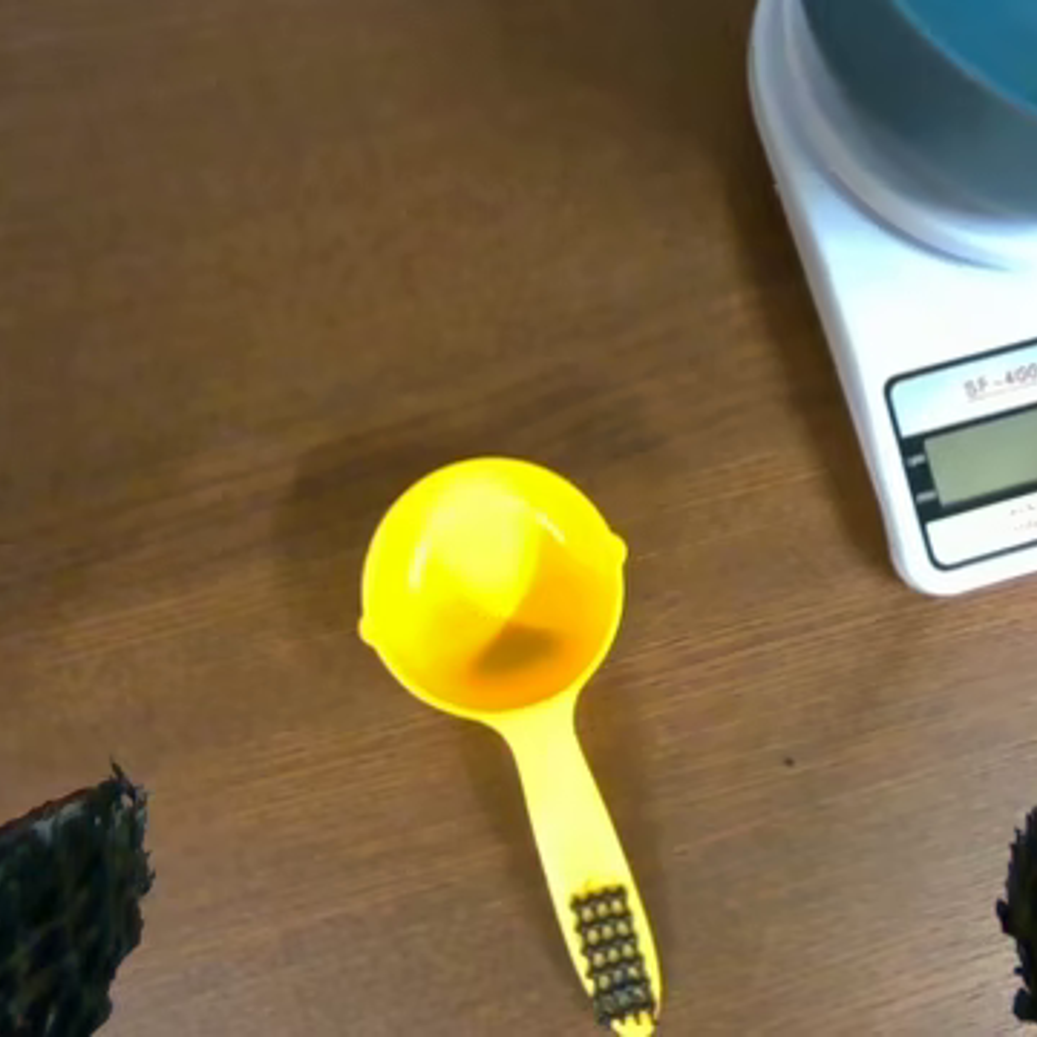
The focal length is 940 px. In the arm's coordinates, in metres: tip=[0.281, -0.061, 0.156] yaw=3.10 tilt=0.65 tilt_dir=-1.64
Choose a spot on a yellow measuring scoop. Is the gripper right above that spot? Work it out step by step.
Yellow measuring scoop: pixel (499, 594)
Where the gripper would land: (575, 762)
Gap right in the image ≈ -0.022 m
Gap up in the image ≈ 0.044 m
Image right, in the arm's axes = (cos(yaw), sin(yaw)) = (cos(3.10), sin(3.10)) = (-0.999, 0.042)
Image up, in the arm's axes = (-sin(yaw), cos(yaw)) = (-0.042, -0.999)
Move = gap right · image right + gap up · image up = -0.022 · (-0.999, 0.042) + 0.044 · (-0.042, -0.999) = (0.020, -0.045) m
Goal = tip + move = (0.281, -0.061) + (0.020, -0.045) = (0.301, -0.106) m
Distance to move = √(0.020² + (-0.045)²) = 0.049 m
Lined up (within 0.02 m)? 0.049 ≥ 0.02, so no
